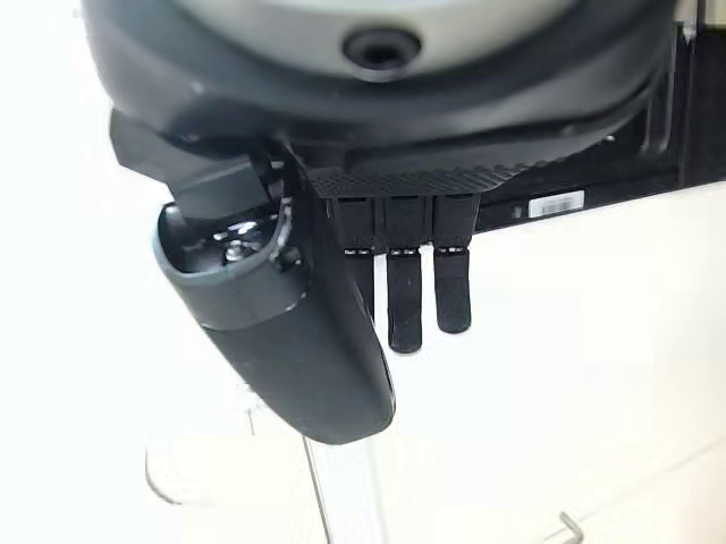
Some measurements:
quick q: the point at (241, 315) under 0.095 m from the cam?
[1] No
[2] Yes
2

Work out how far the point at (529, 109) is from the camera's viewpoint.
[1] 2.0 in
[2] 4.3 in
1

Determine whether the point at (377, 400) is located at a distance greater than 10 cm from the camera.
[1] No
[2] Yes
1

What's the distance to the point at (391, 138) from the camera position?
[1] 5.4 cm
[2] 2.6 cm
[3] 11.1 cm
1

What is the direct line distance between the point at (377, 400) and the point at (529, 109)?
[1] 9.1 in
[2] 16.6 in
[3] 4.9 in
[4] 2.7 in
4

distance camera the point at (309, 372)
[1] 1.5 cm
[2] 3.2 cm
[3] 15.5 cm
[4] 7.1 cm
4

